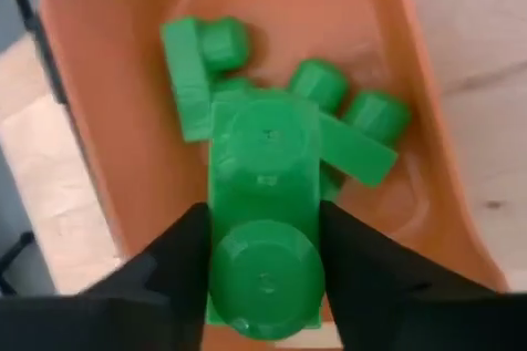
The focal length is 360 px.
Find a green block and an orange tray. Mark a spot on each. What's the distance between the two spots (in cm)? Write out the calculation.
Green block: pixel (364, 158), depth ~ 16.1 cm
Orange tray: pixel (322, 3), depth ~ 18.6 cm
Difference across the image ~ 8.1 cm
Depth difference = 18.6 - 16.1 = 2.5 cm
Total distance = sqrt(difference across the image**2 + depth difference**2) = sqrt(8.1**2 + 2.5**2) = 8.5 cm
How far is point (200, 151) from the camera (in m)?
0.225
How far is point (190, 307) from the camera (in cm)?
6.7
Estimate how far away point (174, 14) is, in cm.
21.9
